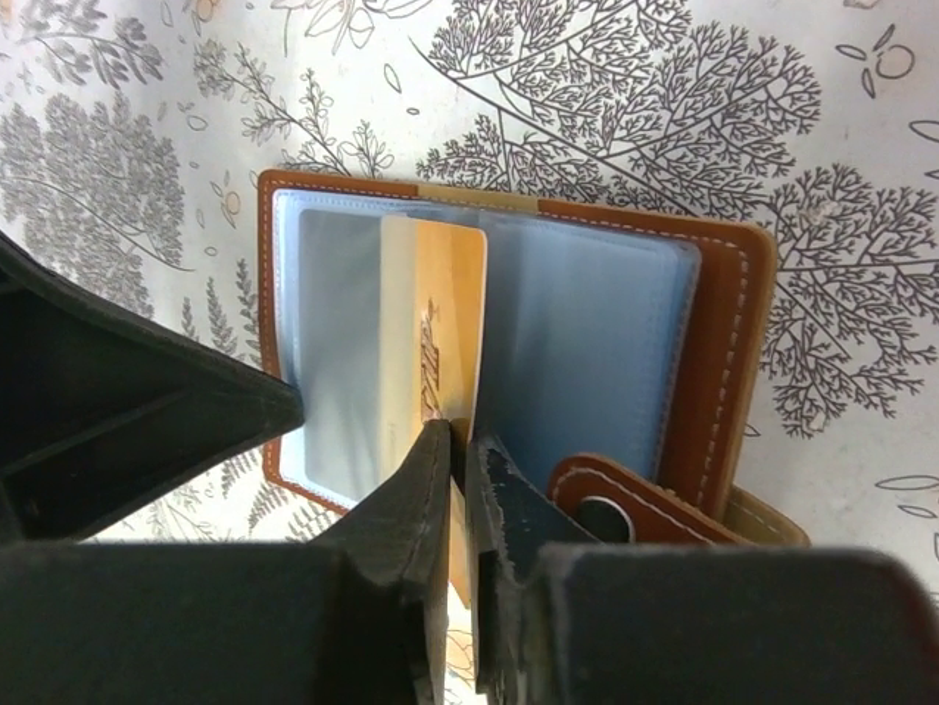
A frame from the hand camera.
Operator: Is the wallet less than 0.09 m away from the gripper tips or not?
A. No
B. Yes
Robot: B
